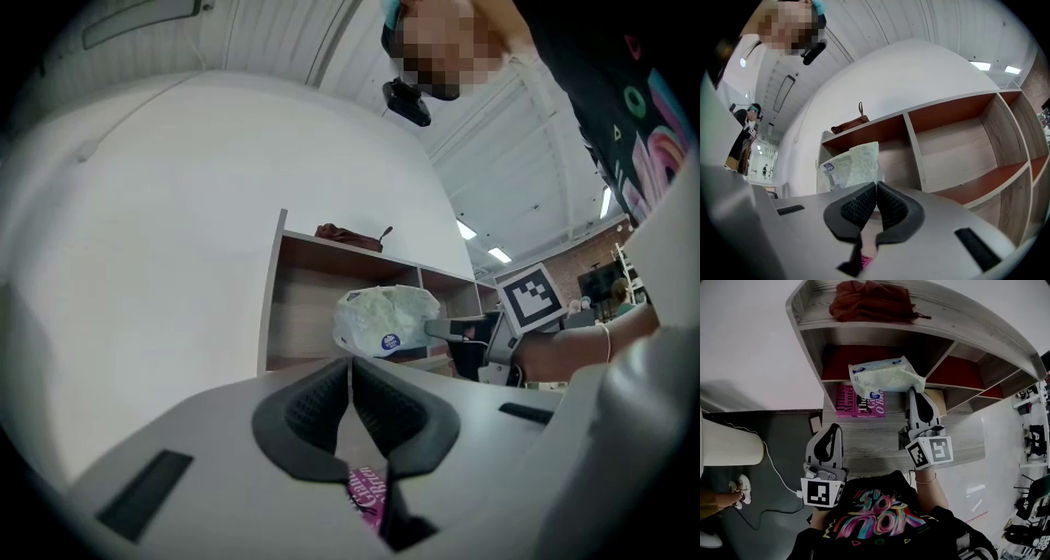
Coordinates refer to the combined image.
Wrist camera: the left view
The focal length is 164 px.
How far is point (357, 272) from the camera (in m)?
0.410
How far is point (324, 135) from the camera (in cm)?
63.0
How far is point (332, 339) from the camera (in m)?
0.367
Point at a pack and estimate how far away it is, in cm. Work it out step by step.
Position in the image: (385, 318)
Opposite edges: (383, 287), (390, 354)
Span in the image = √((390 - 383)² + (354 - 287)²) = 67 px
True span ≈ 10.3 cm
Depth = focal length × true span / span in the image = 164 × 10.3 / 67 = 25.2 cm
